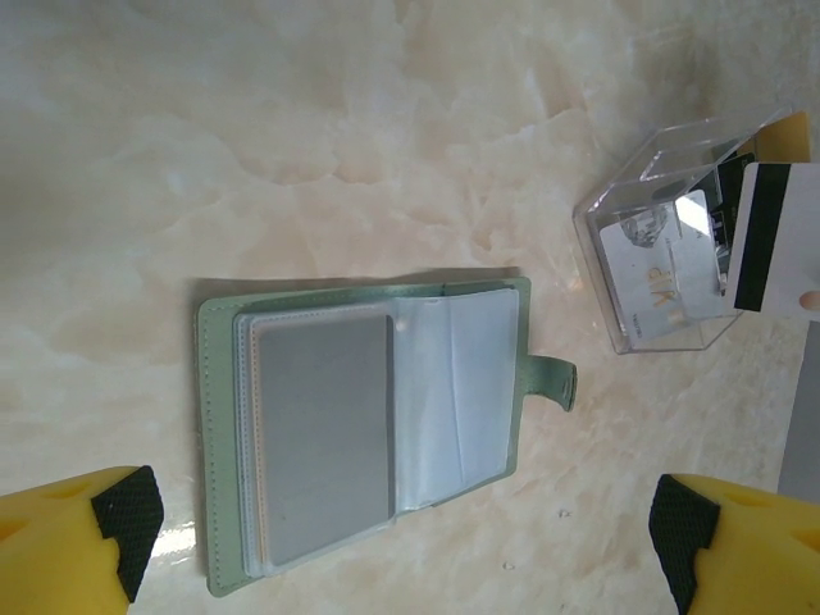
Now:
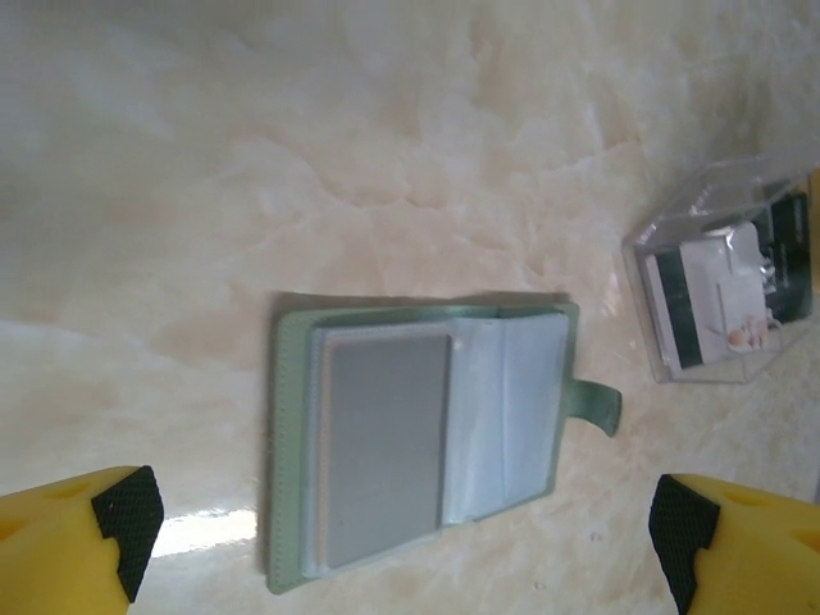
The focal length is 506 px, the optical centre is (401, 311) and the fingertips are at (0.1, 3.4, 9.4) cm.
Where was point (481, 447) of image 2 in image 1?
[433, 431]
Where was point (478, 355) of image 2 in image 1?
[423, 335]
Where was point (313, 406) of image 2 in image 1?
[243, 398]
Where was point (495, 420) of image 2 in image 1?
[446, 403]
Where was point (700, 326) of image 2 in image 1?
[656, 293]
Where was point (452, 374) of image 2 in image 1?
[396, 357]
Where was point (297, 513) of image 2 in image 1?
[236, 510]
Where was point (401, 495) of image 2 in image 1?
[349, 485]
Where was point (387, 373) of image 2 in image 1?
[323, 359]
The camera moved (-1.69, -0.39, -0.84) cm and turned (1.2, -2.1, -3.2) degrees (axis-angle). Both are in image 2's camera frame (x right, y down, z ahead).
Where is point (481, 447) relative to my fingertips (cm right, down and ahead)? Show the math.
In image 1: (433, 431)
Lens distortion: small
With the camera's turn undone = (433, 431) rotated by (-1.2, 2.1, 3.2) degrees = (445, 445)
Shift in x = 445 - 481 = -36 px
Pixels from centre = 445 - 401 = 44 px
Depth = (focal length * move right - pixels from centre * move ahead) / shift = (506 * (-1.69) - 44 * (-0.84)) / (-36) = (-855.14 - (-36.96)) / (-36) = -818.18 / (-36) = 22.7 cm
Right of the camera = (x - centre x) * depth / focal length = (481 - 401) * 22.7 / 506 = 3.6 cm
Down from the camera = (y - centre y) * depth / focal length = (447 - 311) * 22.7 / 506 = 6.1 cm
Offset = (right, down, depth) - fingertips = (3.6, 6.1, 22.7) - (0.1, 3.4, 9.4) = (3.5, 2.7, 13.3) cm
Between the fingers? no
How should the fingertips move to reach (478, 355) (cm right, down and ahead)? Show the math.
In image 1: (423, 335)
Lens distortion: small
With the camera's turn undone = (423, 335) rotated by (-1.2, 2.1, 3.2) degrees = (440, 347)
Shift in x = 440 - 478 = -38 px
Pixels from centre = 440 - 401 = 39 px
Depth = (focal length * move right - pixels from centre * move ahead) / shift = (506 * (-1.69) - 39 * (-0.84)) / (-38) = (-855.14 - (-32.76)) / (-38) = -822.38 / (-38) = 21.6 cm
Right of the camera = (x - centre x) * depth / focal length = (478 - 401) * 21.6 / 506 = 3.3 cm
Down from the camera = (y - centre y) * depth / focal length = (355 - 311) * 21.6 / 506 = 1.9 cm
Offset = (right, down, depth) - fingertips = (3.3, 1.9, 21.6) - (0.1, 3.4, 9.4) = (3.2, -1.5, 12.2) cm
Between the fingers? no
